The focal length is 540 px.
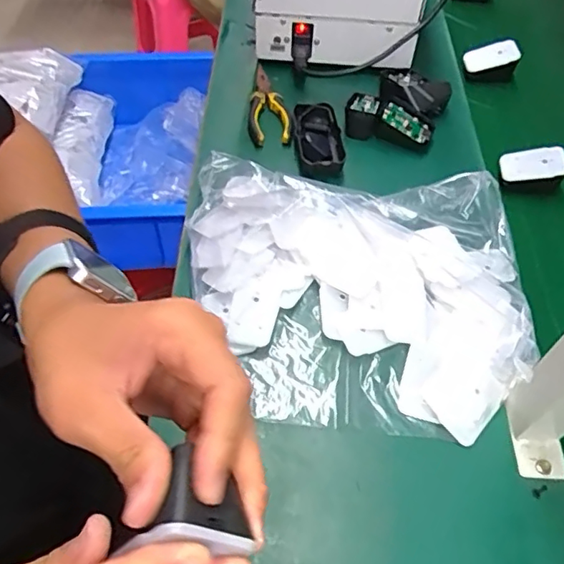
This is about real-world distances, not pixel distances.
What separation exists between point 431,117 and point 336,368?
373 mm

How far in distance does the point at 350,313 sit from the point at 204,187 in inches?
8.64

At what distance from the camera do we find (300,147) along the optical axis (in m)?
0.633

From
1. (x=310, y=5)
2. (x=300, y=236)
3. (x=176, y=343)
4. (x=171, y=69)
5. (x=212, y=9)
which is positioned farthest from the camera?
(x=212, y=9)

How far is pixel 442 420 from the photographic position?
18.09 inches

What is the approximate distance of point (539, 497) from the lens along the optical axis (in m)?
0.430

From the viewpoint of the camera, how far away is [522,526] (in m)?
0.418

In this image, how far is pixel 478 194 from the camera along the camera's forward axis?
1.879ft

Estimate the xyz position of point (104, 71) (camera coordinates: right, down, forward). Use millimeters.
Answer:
(-332, -394, 1018)

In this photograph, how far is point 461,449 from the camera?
449mm

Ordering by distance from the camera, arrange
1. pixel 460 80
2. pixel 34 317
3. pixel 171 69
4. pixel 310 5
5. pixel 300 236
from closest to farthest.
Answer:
pixel 34 317 < pixel 300 236 < pixel 310 5 < pixel 460 80 < pixel 171 69

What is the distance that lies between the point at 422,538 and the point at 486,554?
0.047 meters

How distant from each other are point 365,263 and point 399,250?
38mm

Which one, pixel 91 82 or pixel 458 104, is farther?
pixel 91 82

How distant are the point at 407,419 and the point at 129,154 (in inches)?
30.45

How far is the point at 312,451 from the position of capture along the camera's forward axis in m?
0.444

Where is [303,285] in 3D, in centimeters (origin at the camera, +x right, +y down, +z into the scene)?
(2.1, 0.3, 52.8)

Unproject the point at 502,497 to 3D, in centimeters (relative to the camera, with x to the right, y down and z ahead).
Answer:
(17.5, 17.1, 43.0)

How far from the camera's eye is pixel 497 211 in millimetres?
554

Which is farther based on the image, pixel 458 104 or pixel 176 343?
pixel 458 104

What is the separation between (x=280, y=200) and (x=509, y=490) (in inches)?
13.30

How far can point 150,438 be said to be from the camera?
0.729 ft

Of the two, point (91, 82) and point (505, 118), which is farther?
point (91, 82)
